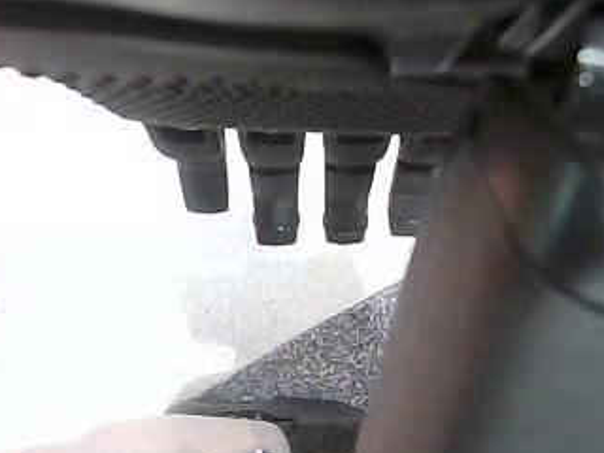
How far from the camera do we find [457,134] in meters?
0.07

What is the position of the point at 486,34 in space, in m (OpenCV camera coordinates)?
(0.017, -0.018, 0.056)

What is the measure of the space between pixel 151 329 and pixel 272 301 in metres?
0.12

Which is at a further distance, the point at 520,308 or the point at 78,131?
the point at 78,131

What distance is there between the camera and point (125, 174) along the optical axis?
1.940ft

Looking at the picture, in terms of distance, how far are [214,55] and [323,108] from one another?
0.02 m

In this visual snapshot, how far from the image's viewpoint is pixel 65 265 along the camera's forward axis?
56.2cm

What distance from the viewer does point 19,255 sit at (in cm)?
56.2

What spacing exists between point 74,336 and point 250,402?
184mm

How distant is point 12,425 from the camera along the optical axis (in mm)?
531

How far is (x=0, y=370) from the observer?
21.19 inches

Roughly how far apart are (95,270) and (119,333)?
0.220 ft

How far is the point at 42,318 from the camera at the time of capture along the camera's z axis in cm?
55.0

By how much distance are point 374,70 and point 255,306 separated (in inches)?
20.40

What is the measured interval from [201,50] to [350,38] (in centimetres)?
1.6

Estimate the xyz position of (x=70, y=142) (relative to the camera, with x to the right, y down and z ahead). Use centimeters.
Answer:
(-23.5, -8.4, 59.2)

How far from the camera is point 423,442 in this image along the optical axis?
2.37 inches

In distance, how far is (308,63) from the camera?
0.06 meters

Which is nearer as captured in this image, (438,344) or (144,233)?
(438,344)

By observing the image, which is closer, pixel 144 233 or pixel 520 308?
pixel 520 308

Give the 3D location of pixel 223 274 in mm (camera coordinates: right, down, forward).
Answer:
(-79, 50, 579)
